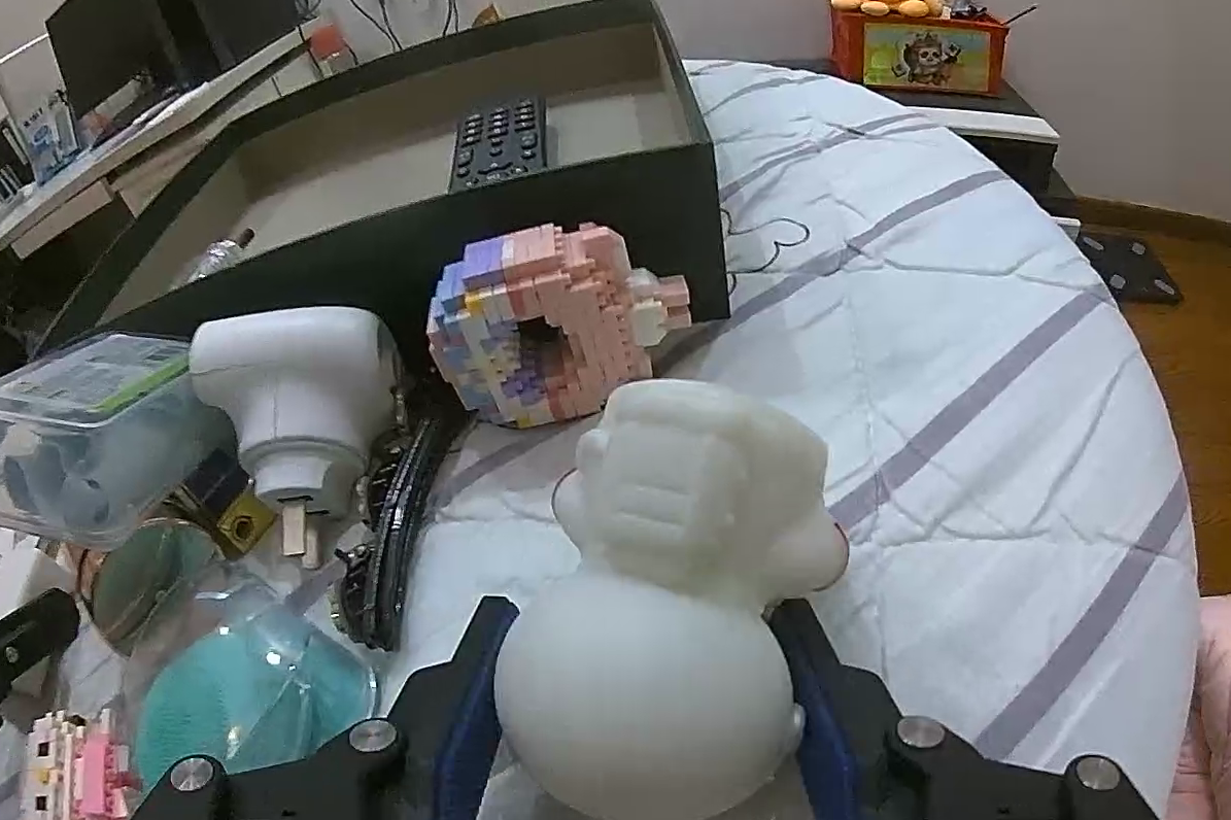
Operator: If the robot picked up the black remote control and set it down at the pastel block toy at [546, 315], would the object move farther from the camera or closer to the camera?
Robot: closer
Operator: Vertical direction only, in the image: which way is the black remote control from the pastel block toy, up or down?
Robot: up
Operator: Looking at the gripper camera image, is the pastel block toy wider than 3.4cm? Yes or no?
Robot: Yes
